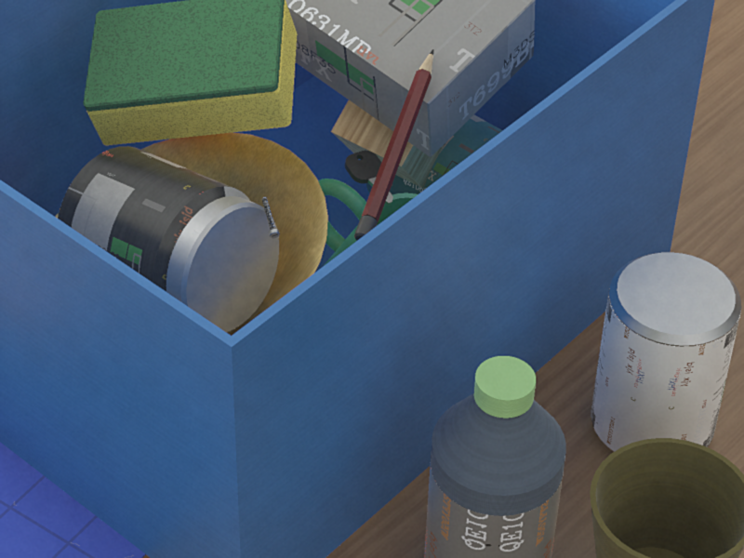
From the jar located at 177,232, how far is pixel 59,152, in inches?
8.3
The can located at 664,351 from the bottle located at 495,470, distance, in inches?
5.8
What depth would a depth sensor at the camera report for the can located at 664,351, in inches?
41.5
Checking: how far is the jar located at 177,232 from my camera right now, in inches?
39.9
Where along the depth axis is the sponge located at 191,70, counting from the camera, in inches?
42.0
